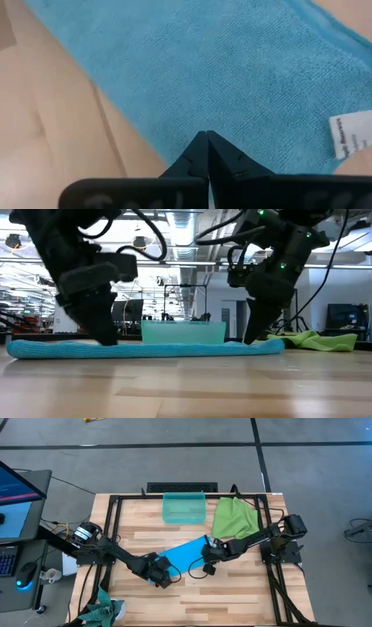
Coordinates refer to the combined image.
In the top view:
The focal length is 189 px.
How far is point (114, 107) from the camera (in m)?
0.13
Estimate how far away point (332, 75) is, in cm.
11.8
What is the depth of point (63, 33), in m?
0.14
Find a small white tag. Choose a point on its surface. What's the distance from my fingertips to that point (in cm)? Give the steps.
Where the fingertips would meet: at (204, 137), depth ≈ 10.9 cm
Small white tag: at (350, 134), depth ≈ 11.4 cm
Forward = object depth - fingertip depth = 11.4 - 10.9 = 0.5 cm
Right of the fingertips ≈ 9.0 cm
Down from the fingertips ≈ -0.1 cm
Distance = √(forward² + right² + down²) = √(0.5² + 9.0² + (-0.1)²) = 9.0 cm
